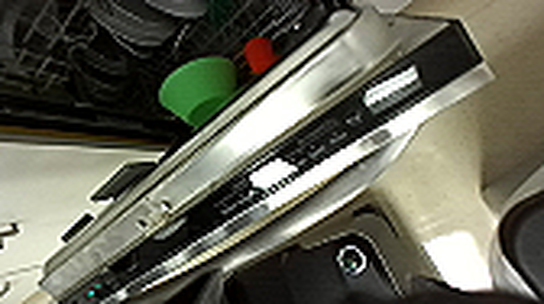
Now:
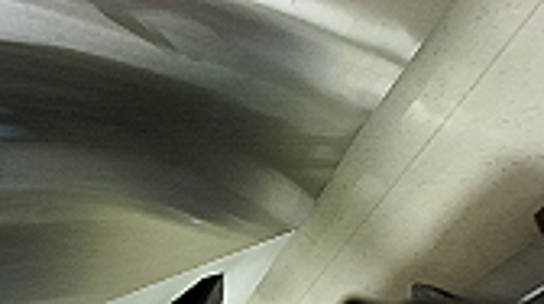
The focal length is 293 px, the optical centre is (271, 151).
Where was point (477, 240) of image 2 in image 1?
[328, 220]
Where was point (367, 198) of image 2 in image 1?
hidden
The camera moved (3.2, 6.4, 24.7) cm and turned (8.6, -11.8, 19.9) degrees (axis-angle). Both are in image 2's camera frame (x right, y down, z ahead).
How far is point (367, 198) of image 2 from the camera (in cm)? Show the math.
In image 1: hidden, so can't triangulate
Estimated depth ≈ 72.5 cm
